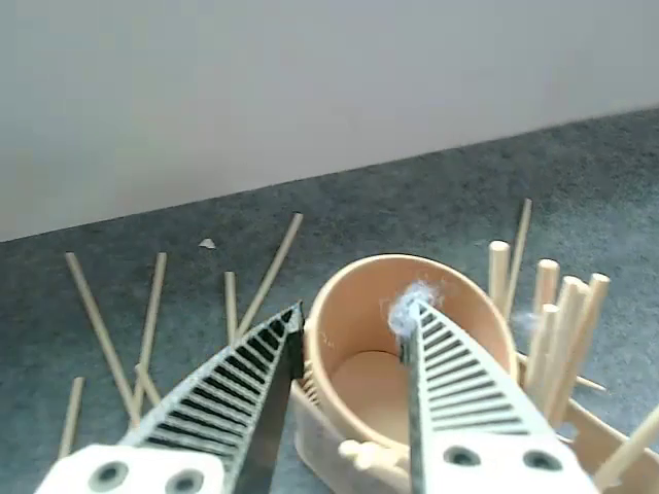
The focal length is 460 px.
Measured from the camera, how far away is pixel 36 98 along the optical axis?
0.301 metres

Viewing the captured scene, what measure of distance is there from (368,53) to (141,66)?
162mm

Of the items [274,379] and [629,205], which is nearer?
[274,379]

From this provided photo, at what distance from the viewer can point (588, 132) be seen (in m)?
0.504

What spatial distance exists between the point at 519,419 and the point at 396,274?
11.0 cm

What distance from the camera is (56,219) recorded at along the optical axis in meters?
0.391

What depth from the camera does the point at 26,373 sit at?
13.06 inches

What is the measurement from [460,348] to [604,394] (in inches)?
12.25

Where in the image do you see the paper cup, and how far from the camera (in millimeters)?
[370, 374], 235 millimeters

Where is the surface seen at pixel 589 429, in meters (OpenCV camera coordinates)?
(0.106, 0.075, 0.191)

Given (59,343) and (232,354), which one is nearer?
(232,354)

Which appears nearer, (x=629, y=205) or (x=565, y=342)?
(x=565, y=342)

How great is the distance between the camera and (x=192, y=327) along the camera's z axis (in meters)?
0.358

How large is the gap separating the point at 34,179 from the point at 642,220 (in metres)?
0.526

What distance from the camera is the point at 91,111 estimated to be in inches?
12.66

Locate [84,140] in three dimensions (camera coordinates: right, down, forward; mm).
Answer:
(-177, -76, 339)

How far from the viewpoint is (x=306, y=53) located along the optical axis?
0.337 meters

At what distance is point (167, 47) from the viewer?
11.84 inches
